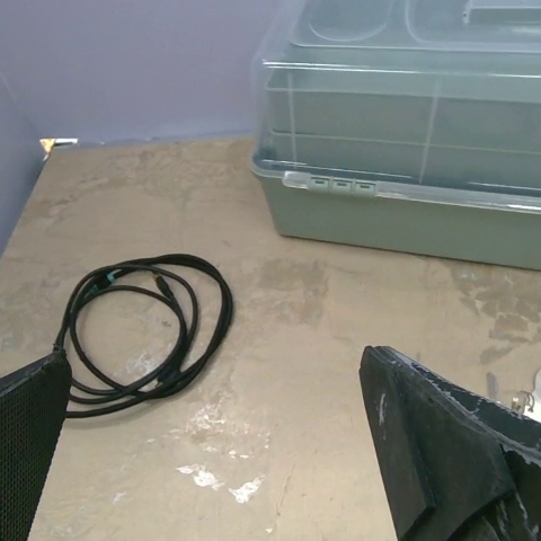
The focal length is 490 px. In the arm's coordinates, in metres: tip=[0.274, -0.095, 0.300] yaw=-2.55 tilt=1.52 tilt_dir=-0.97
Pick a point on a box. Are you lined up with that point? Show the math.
Box: pixel (488, 130)
Spot straight below the gripper: (287, 539)
Offset right in the picture ≈ 0.176 m
Offset up in the picture ≈ 0.239 m
Picture right, in the arm's axes = (cos(yaw), sin(yaw)) = (cos(-2.55), sin(-2.55)) = (-0.830, -0.558)
Picture up, in the arm's axes = (-sin(yaw), cos(yaw)) = (0.558, -0.830)
Move = offset right × picture right + offset up × picture up = 0.176 × (-0.830, -0.558) + 0.239 × (0.558, -0.830) = (-0.013, -0.297) m
Goal = tip + move = (0.274, -0.095) + (-0.013, -0.297) = (0.261, -0.392) m
Distance to move = √((-0.013)² + (-0.297)²) = 0.297 m
Lined up (within 0.02 m)? 0.297 ≥ 0.02, so no
